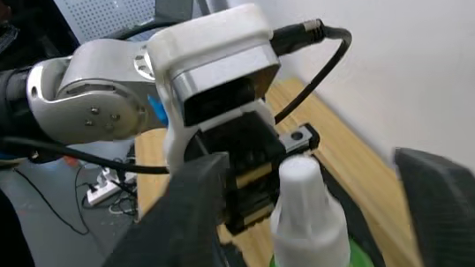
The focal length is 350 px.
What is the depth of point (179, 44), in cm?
12.8
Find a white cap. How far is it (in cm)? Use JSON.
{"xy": [309, 226], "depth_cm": 10.5}
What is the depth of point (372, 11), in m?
0.333
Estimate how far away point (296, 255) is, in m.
0.109
